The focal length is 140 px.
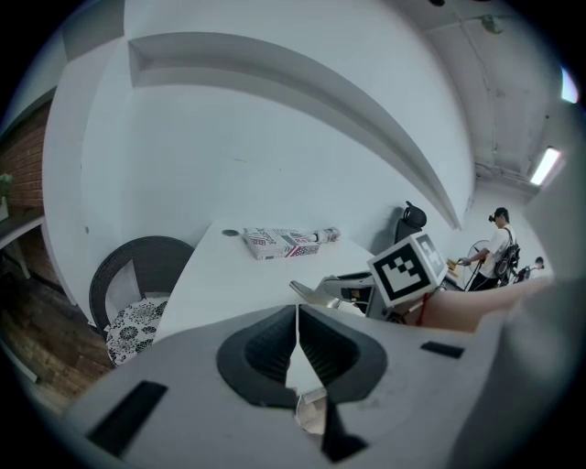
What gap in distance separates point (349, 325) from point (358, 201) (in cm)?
85.1

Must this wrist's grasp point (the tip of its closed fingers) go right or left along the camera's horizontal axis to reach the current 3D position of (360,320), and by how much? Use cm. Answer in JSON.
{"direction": "right", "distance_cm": 3.4}

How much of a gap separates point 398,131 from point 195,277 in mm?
1116

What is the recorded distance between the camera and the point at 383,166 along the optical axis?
763mm

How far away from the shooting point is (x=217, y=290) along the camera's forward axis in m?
0.25

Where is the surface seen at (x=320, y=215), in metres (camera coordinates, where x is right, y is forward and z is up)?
(0.144, 0.740, 0.101)

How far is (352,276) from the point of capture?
0.863ft

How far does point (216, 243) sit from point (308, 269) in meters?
0.31

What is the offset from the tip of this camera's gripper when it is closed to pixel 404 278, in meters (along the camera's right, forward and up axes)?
(0.113, 0.015, 0.004)

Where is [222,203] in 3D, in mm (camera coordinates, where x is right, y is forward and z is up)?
(-310, 546, 131)

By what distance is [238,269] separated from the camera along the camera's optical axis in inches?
13.12

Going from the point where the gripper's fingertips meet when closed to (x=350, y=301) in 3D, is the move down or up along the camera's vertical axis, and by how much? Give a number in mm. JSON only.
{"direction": "down", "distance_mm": 57}

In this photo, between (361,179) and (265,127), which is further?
(361,179)

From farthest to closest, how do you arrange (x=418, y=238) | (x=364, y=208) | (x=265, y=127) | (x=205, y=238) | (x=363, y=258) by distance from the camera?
1. (x=364, y=208)
2. (x=363, y=258)
3. (x=265, y=127)
4. (x=205, y=238)
5. (x=418, y=238)

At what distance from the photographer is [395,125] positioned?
21.30 inches

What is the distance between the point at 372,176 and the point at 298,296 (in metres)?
0.83

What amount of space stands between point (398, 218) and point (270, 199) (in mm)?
1090

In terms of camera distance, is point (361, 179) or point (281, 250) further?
point (361, 179)

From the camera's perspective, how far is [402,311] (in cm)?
13.0

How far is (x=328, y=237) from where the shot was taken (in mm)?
687

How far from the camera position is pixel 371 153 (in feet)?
2.29

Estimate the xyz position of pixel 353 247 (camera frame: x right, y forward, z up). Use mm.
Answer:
(338, 747, -77)

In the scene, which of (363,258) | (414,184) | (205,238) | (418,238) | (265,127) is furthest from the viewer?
(414,184)

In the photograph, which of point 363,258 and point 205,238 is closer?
point 205,238

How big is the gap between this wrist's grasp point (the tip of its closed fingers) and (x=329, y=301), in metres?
0.19

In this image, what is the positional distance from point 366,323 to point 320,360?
40 mm

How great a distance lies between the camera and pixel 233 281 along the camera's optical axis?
29.0cm
